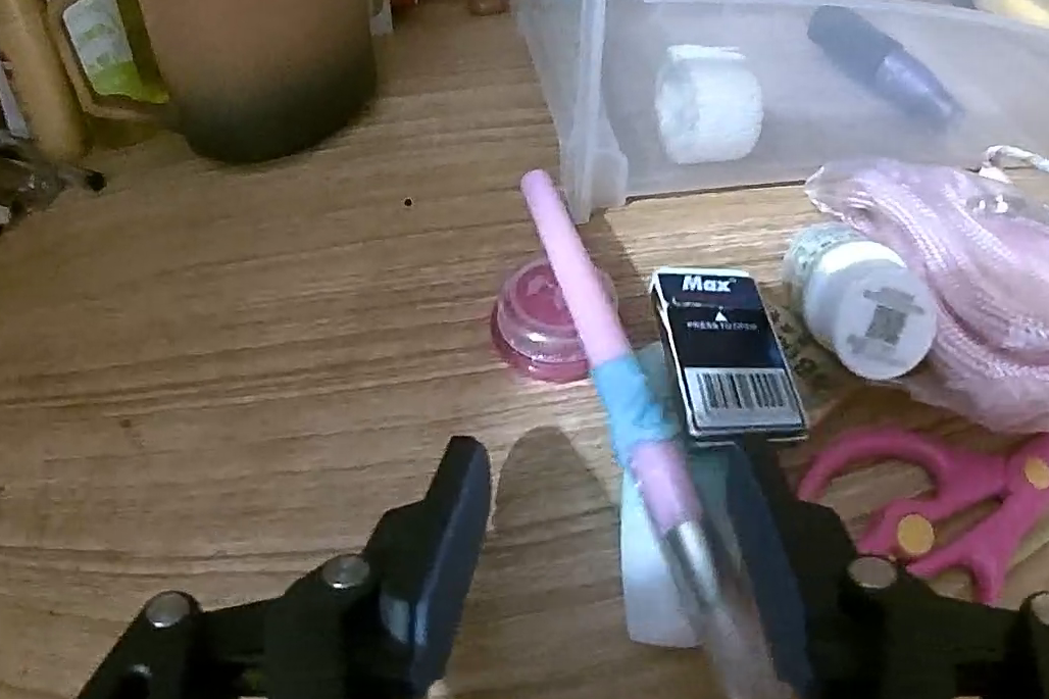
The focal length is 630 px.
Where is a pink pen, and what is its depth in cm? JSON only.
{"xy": [721, 613], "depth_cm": 9.9}
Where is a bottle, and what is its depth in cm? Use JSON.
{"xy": [852, 291], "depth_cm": 12.7}
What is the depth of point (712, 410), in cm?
12.2
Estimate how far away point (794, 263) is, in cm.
16.0
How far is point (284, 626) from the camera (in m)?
0.062
